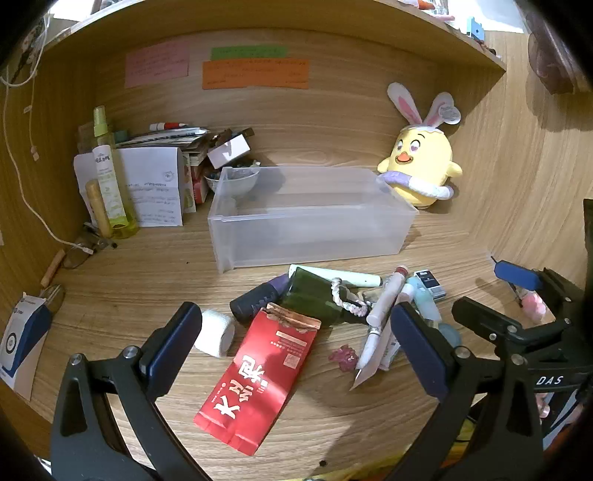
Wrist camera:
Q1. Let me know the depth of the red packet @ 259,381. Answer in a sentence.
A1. The red packet @ 259,381 sits about 16 cm away.

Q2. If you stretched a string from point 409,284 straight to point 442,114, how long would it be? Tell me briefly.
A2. approx 39 cm

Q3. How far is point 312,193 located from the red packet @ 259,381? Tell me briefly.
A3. Just about 32 cm.

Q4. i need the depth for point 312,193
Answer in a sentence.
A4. That's 40 cm.

